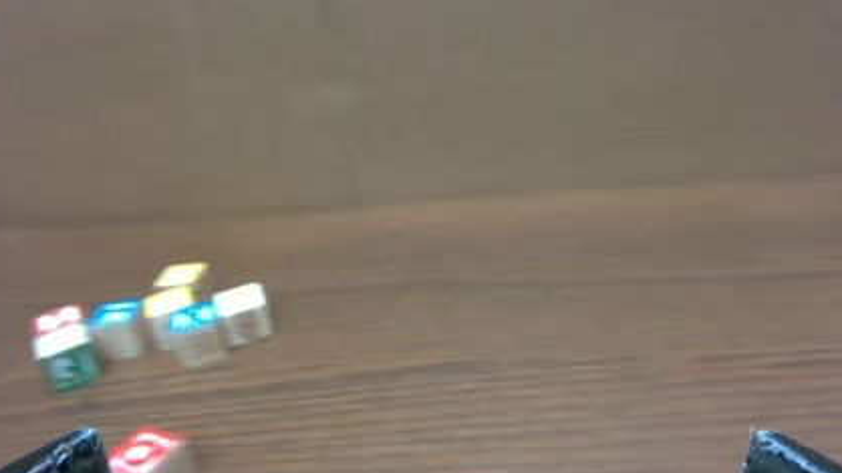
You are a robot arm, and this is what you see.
(1) If the image were displayed upside down on a monitor, which of the cube at pixel column 240, row 302 or the block at pixel column 152, row 461 would a viewer see further up the screen?
Solution: the block
(2) To reach the block at pixel column 152, row 461 from the image centre, should the gripper move away from or towards the image's left edge?
Solution: towards
